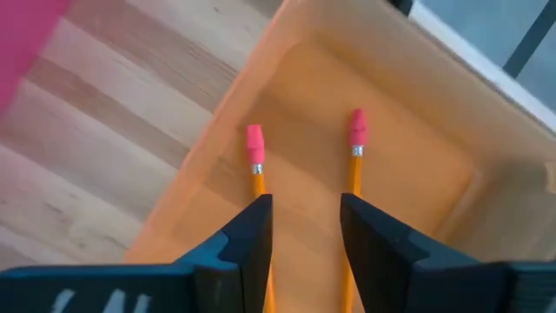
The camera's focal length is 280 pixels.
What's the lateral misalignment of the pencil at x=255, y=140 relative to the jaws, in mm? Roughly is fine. 29 millimetres left
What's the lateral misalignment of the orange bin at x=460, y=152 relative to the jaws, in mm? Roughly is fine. 119 millimetres right
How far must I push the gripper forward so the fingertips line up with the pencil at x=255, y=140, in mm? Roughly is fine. Around 79 millimetres
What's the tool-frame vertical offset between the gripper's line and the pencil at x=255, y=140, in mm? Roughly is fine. 2 millimetres up
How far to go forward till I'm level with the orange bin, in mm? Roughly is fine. Around 97 millimetres
